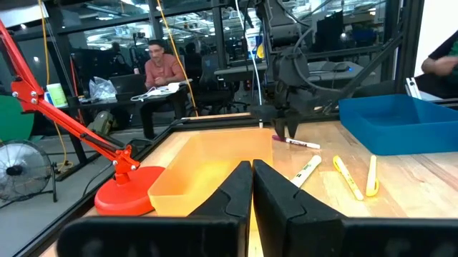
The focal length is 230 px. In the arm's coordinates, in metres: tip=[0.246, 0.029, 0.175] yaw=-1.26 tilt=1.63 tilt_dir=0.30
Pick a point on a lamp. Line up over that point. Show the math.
Lamp: pixel (117, 186)
Spot straight below the gripper: below the image
Offset right in the image ≈ -0.247 m
Offset up in the image ≈ 0.296 m
Image right, in the arm's axes = (cos(yaw), sin(yaw)) = (cos(-1.26), sin(-1.26)) = (0.306, -0.952)
Image up, in the arm's axes = (-sin(yaw), cos(yaw)) = (0.952, 0.306)
Move = offset right * image right + offset up * image up = -0.247 * (0.306, -0.952) + 0.296 * (0.952, 0.306) = (0.206, 0.326) m
New position = tip + move = (0.246, 0.029) + (0.206, 0.326) = (0.452, 0.355) m
Distance to move = sqrt(0.206^2 + 0.326^2) = 0.386 m
Lined up to begin with (within 0.02 m)? 0.386 >= 0.02, so no
